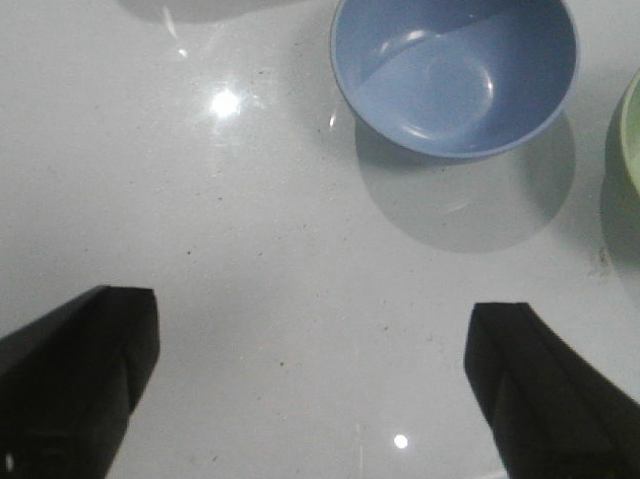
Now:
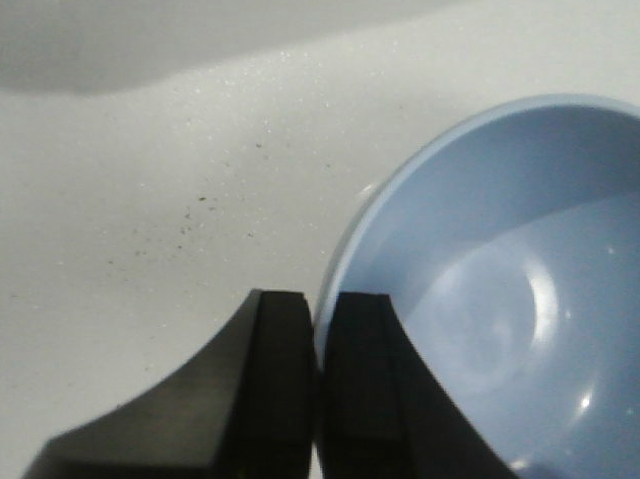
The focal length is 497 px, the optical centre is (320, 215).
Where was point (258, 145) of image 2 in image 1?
[294, 47]
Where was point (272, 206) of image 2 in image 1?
[302, 80]
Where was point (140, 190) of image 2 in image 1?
[224, 71]
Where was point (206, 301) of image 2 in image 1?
[260, 133]
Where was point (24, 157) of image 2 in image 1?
[157, 54]
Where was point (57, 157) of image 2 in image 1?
[176, 54]
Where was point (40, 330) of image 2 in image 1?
[156, 149]
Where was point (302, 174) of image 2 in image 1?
[320, 62]
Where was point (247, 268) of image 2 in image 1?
[286, 114]
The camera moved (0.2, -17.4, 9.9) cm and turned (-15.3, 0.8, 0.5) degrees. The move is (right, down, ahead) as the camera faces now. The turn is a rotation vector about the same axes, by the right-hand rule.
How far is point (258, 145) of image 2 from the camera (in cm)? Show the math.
Match in image 1: (294, 47)
Lens distortion: small
Corrected for the turn = (294, 47) rotated by (15.3, -0.8, -0.5) degrees = (280, -120)
Disparity in y = -120 - 145 = -265 px
Pixels from centre = -120 - 215 = -335 px
Depth = (focal length * move down - pixels from centre * move ahead) / disparity = (497 * (-17.4) - (-335) * 9.9) / (-265) = (-8647.8 - (-3316.5)) / (-265) = -5331.3 / (-265) = 20.1 cm
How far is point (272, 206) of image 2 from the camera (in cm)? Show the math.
Match in image 1: (302, 80)
Lens distortion: small
Corrected for the turn = (302, 80) rotated by (15.3, -0.8, -0.5) degrees = (290, -78)
Disparity in y = -78 - 206 = -284 px
Pixels from centre = -78 - 215 = -293 px
Depth = (focal length * move down - pixels from centre * move ahead) / disparity = (497 * (-17.4) - (-293) * 9.9) / (-284) = (-8647.8 - (-2900.7)) / (-284) = -5747.1 / (-284) = 20.2 cm
